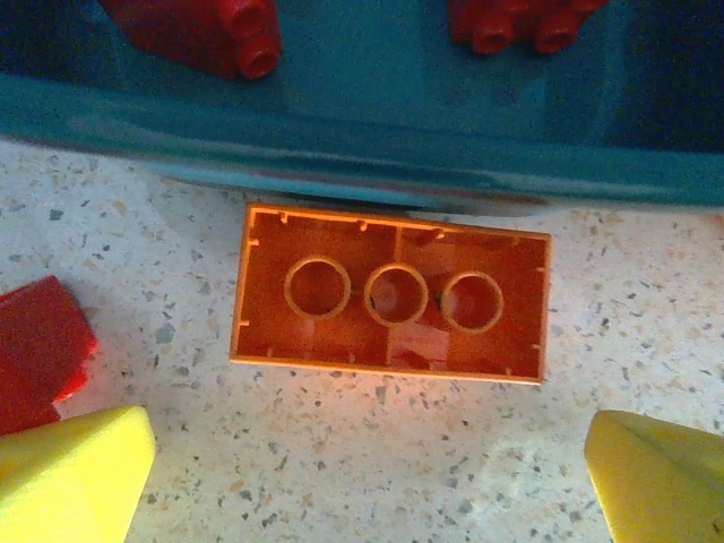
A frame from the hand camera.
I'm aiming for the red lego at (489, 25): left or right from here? Right, judging by the image.
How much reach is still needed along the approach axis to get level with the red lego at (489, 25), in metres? About 0.050 m.
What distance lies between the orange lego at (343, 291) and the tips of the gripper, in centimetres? Distance is 3.1 cm.
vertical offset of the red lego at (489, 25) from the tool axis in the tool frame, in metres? It's 0.078 m up.
